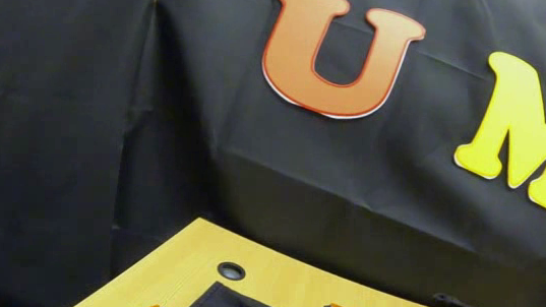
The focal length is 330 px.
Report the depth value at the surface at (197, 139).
The z-distance from the camera to the surface at (197, 139) is 27.7 in.

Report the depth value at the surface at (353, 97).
The z-distance from the camera to the surface at (353, 97) is 24.9 in.

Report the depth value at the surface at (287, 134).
The z-distance from the camera to the surface at (287, 134) is 26.2 in.

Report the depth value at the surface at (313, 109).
The z-distance from the camera to the surface at (313, 109) is 25.7 in.

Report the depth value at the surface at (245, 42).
The z-distance from the camera to the surface at (245, 42) is 26.1 in.

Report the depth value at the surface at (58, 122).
The z-distance from the camera to the surface at (58, 122) is 22.1 in.

